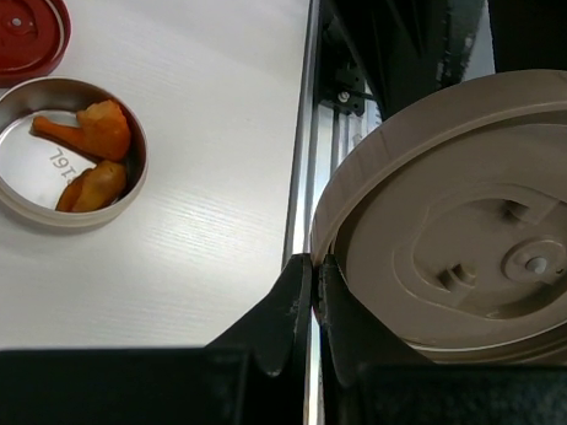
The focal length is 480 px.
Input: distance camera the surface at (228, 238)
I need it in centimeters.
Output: 45.6 centimeters.
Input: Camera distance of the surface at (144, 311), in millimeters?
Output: 399 millimeters.
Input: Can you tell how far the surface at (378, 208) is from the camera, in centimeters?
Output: 13.4 centimeters.
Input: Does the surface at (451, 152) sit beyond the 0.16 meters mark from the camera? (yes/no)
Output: No.
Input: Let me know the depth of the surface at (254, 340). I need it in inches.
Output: 3.3 inches.
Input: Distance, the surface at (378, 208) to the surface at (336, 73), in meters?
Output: 0.474 meters.
